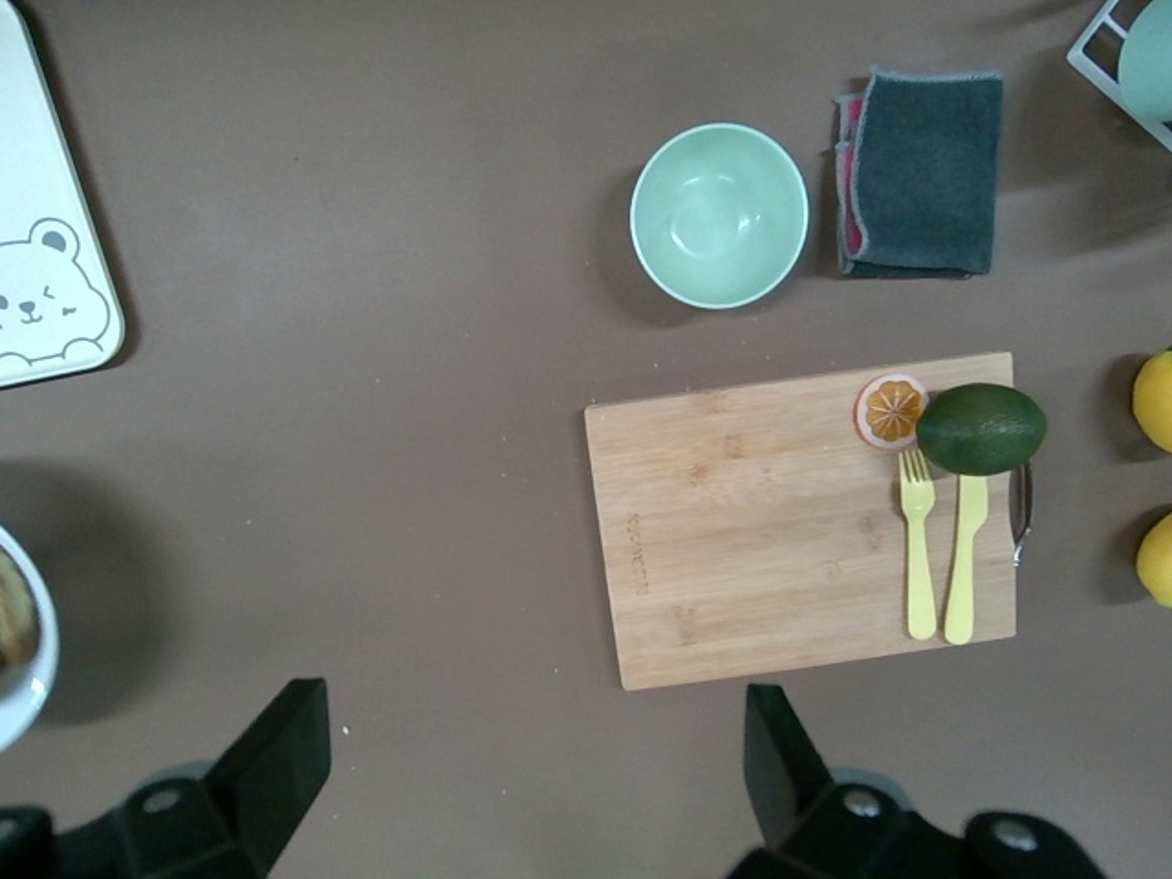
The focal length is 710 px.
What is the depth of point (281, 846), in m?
0.125
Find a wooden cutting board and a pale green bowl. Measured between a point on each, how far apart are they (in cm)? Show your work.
Wooden cutting board: pixel (751, 520), depth ~ 55.7 cm
Pale green bowl: pixel (718, 202), depth ~ 51.0 cm
Difference across the image ~ 23.7 cm
Depth difference = 55.7 - 51.0 = 4.7 cm
Distance = sqrt(difference across the image**2 + depth difference**2) = sqrt(23.7**2 + 4.7**2) = 24.2 cm
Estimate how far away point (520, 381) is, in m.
0.548
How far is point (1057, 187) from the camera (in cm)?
52.6
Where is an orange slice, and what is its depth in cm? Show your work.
Position in the image: (889, 407)
Edges: (877, 445), (901, 374)
Apparent span = sqrt((901 - 877)**2 + (445 - 374)**2) = 75 px
Real span ~ 5.7 cm
Distance from the camera = focal length * real span / apparent span = 710 * 5.7 / 75 = 54.0 cm
